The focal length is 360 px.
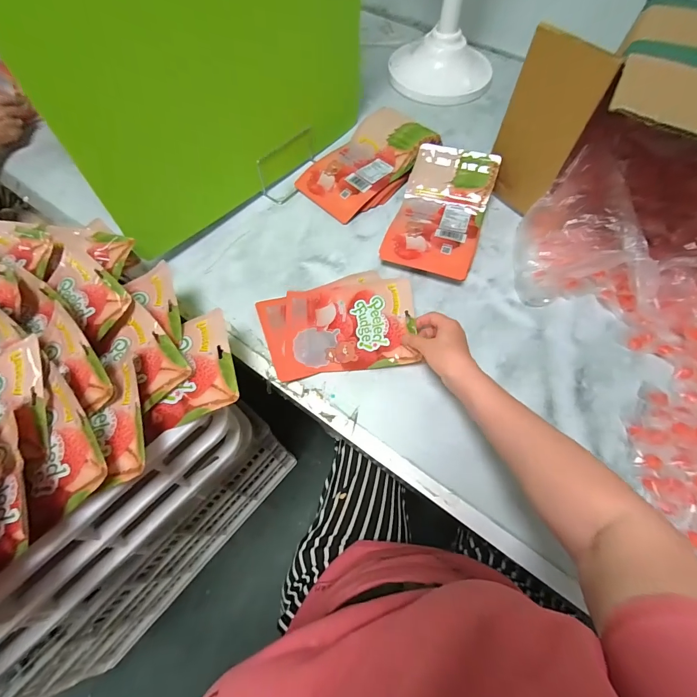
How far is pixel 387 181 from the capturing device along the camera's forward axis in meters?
0.721

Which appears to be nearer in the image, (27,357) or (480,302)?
(27,357)

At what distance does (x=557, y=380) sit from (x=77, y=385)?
0.668 m

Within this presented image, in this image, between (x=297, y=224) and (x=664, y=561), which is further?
(x=297, y=224)

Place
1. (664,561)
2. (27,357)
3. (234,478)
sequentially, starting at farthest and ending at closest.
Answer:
(234,478) → (27,357) → (664,561)

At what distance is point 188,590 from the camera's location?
977mm

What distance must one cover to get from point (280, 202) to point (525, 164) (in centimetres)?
48.0

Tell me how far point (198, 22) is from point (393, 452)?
67.4 cm

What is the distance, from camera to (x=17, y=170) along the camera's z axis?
0.774m

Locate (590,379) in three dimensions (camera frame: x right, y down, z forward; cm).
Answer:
(38.7, 4.9, 56.4)

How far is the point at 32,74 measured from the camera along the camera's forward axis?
37.9 cm

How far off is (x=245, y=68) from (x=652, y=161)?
0.725 metres

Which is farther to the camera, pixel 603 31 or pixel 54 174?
pixel 603 31

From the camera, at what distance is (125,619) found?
0.790m

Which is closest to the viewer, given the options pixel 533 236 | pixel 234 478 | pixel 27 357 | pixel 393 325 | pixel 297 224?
pixel 27 357

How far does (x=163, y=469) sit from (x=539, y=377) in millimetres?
569

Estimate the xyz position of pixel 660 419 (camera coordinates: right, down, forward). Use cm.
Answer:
(44.8, 10.1, 50.8)

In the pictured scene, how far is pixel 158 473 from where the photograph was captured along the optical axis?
46.4 centimetres

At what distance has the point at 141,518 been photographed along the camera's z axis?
0.481m

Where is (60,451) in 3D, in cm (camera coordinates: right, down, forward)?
(-31.3, 11.1, 39.3)

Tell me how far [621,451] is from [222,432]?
57.2 cm

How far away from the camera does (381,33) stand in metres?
1.014

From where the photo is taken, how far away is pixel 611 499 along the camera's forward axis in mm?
303
